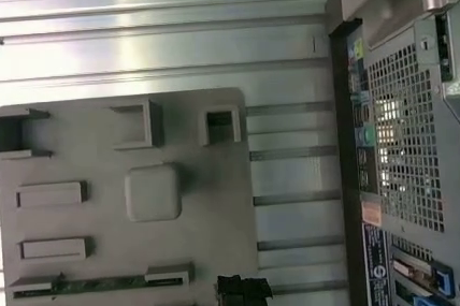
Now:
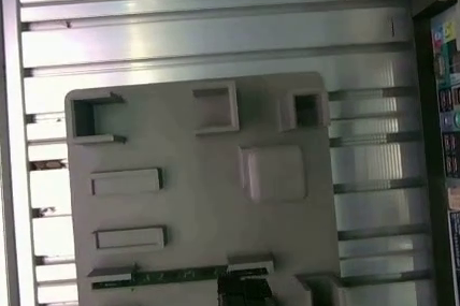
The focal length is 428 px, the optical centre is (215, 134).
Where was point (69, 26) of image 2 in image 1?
[1, 43]
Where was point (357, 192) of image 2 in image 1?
[278, 204]
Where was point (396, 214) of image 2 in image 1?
[314, 225]
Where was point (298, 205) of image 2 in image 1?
[218, 217]
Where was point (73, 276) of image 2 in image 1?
[1, 285]
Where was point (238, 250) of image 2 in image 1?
[159, 260]
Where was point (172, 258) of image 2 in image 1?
[94, 268]
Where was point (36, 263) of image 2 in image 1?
out of view
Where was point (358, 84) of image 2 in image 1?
[279, 99]
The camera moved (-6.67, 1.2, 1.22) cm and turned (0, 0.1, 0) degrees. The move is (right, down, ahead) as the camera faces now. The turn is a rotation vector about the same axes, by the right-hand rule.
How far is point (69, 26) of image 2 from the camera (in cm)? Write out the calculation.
Match in image 1: (1, 43)
Lens distortion: small
Corrected for the turn = (1, 43) rotated by (0, -0.1, 0) degrees = (0, 43)
Shift in x = 0 - 69 = -69 px
Pixels from centre = 0 - 215 = -215 px
Depth = (focal length * move right - pixels from centre * move ahead) / shift = (428 * (-6.67) - (-215) * 1.22) / (-69) = (-2854.76 - (-262.3)) / (-69) = -2592.46 / (-69) = 37.6 cm
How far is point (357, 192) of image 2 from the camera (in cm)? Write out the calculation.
Match in image 1: (278, 204)
Lens distortion: small
Corrected for the turn = (278, 204) rotated by (0, -0.1, 0) degrees = (277, 204)
Shift in x = 277 - 357 = -80 px
Pixels from centre = 277 - 215 = 62 px
Depth = (focal length * move right - pixels from centre * move ahead) / shift = (428 * (-6.67) - 62 * 1.22) / (-80) = (-2854.76 - 75.64) / (-80) = -2930.4 / (-80) = 36.6 cm
